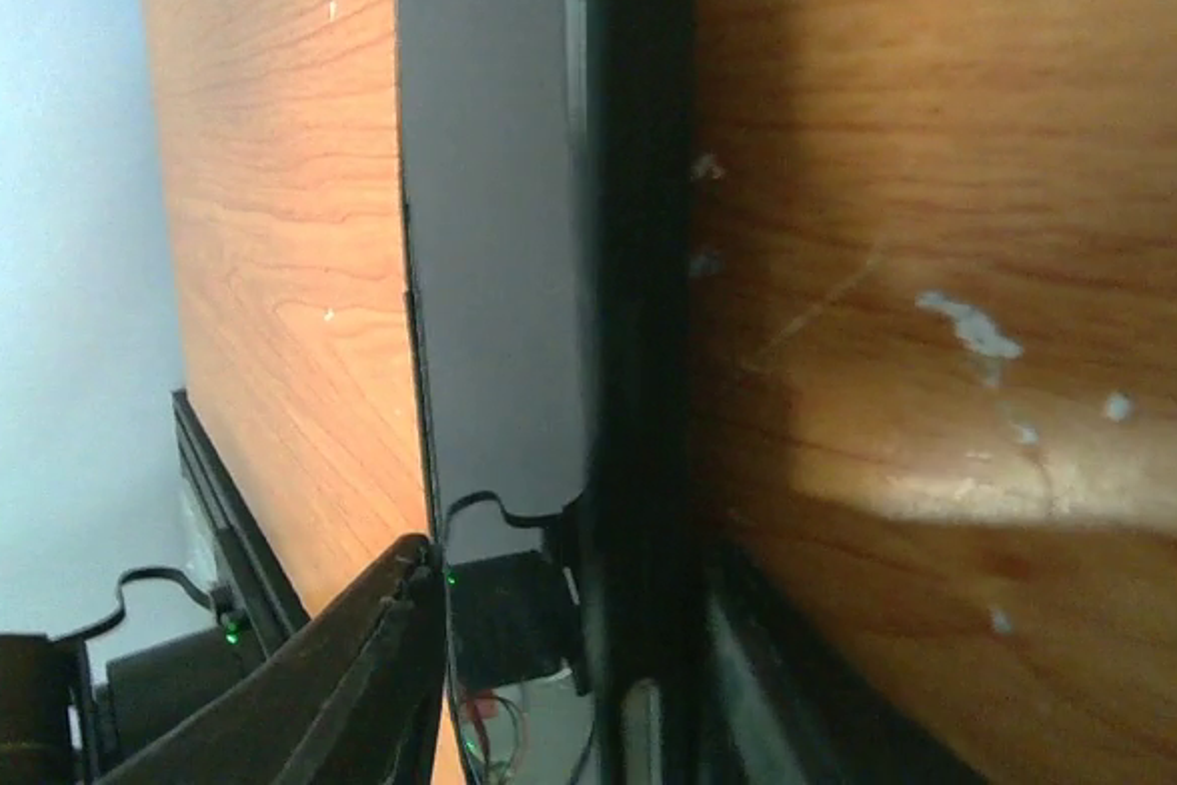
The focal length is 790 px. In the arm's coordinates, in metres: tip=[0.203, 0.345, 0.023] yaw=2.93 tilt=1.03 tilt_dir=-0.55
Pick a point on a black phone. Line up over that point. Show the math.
Black phone: at (547, 45)
Going straight down, the gripper lands at: (573, 567)
Error right in the picture ≈ 0.011 m (as if seen from straight overhead; perspective puts the point's pixel left of the landing spot)
Error up in the picture ≈ 0.060 m
Picture right, in the arm's axes = (cos(yaw), sin(yaw)) = (cos(2.93), sin(2.93)) = (-0.978, 0.210)
Picture up, in the arm's axes = (-sin(yaw), cos(yaw)) = (-0.210, -0.978)
Move = error right × picture right + error up × picture up = 0.011 × (-0.978, 0.210) + 0.060 × (-0.210, -0.978) = (-0.023, -0.056) m
Target = tip + move = (0.203, 0.345) + (-0.023, -0.056) = (0.180, 0.289) m
Distance to move = √((-0.023)² + (-0.056)²) = 0.061 m
Lined up before moving (within 0.02 m)? 0.061 ≥ 0.02, so no
